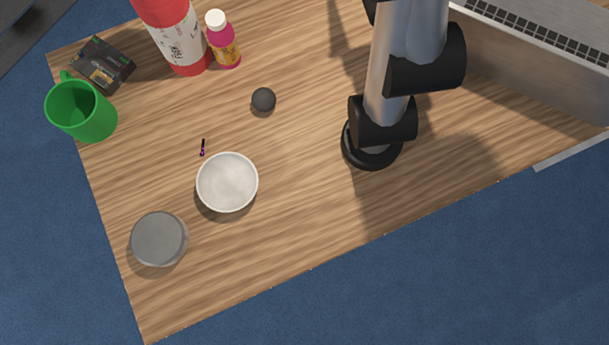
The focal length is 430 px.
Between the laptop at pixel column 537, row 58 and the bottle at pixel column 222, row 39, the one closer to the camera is the laptop.
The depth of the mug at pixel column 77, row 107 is 74.7 cm.
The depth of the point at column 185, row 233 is 67.0 cm.
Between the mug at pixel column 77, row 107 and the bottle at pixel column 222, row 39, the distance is 28.7 cm.
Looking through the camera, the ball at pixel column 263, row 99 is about 70.9 cm away.
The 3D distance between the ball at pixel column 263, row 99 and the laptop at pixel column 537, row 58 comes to 40.2 cm.
